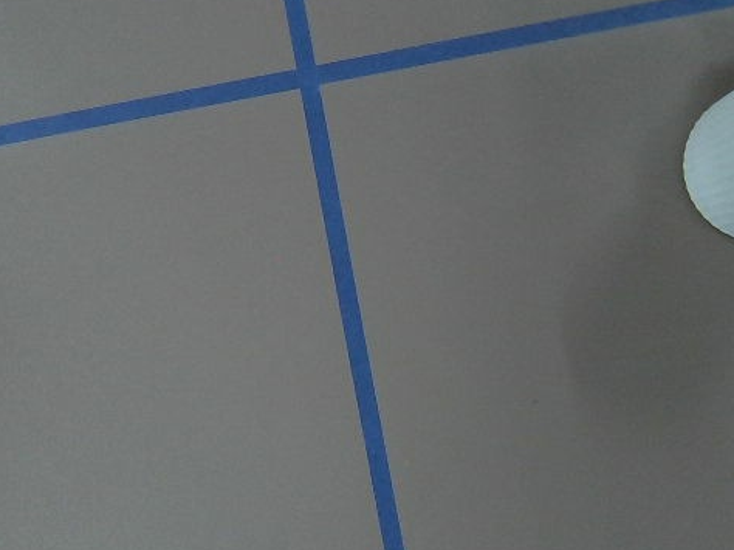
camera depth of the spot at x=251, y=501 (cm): 36.3
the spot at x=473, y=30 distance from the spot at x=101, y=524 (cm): 31.6
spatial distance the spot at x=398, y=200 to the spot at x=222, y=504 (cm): 18.0
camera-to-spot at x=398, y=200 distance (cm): 37.0
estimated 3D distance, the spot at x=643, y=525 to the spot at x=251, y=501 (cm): 20.0
